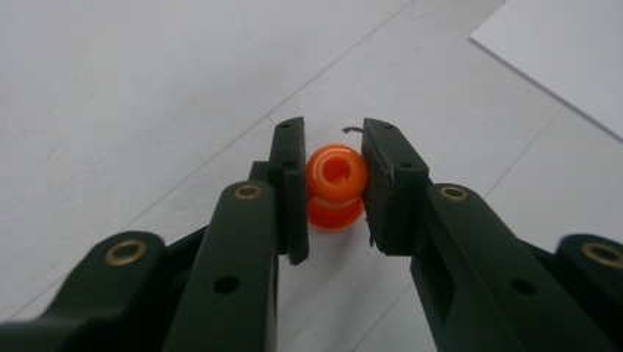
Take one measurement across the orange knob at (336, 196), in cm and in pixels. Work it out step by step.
Real size ≈ 3.1 cm
Edge pixels: (336, 144), (336, 231)
Apparent size = 231 - 144 = 87 px
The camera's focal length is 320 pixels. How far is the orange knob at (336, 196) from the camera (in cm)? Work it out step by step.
Distance = focal length × real size / apparent size = 320 × 3.1 / 87 = 11.4 cm
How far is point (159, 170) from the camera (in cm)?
12.8
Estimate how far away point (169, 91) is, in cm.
14.2
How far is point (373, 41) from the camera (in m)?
0.15
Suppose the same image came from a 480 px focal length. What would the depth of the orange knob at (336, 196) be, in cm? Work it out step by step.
Distance = focal length × real size / apparent size = 480 × 3.1 / 87 = 17.1 cm
